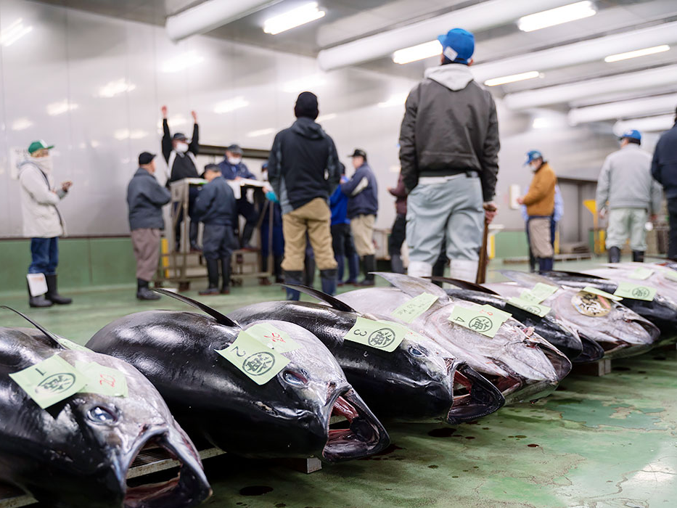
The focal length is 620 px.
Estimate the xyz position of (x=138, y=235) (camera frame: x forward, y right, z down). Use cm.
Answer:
(779, -247, -23)

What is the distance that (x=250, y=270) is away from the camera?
10.9 m

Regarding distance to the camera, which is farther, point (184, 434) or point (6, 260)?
point (6, 260)

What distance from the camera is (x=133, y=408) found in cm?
123

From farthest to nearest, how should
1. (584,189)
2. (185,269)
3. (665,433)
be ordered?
(584,189), (185,269), (665,433)

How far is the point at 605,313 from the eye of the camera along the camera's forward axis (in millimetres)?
2608

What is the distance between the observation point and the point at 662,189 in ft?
25.2

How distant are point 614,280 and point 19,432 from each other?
2775 millimetres

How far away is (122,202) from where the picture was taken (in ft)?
34.6

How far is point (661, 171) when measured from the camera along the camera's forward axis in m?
6.29

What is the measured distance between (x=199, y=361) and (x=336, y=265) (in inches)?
153

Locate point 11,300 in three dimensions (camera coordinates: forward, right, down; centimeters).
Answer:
(807, -417, 60)

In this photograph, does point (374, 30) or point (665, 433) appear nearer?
point (665, 433)

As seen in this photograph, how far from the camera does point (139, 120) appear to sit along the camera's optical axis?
10.6 metres

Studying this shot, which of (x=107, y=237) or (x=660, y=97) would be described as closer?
(x=107, y=237)

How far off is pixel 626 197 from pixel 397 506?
6.48 m

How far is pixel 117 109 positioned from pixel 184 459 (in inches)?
402

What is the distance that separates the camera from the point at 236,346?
60.4 inches

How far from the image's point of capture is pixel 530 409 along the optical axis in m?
2.47

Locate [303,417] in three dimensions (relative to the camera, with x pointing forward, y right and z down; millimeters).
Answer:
(1371, -76, 359)

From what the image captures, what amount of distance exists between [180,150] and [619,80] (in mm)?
10617

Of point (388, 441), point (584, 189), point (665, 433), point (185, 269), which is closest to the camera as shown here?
point (388, 441)

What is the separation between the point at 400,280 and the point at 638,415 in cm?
103
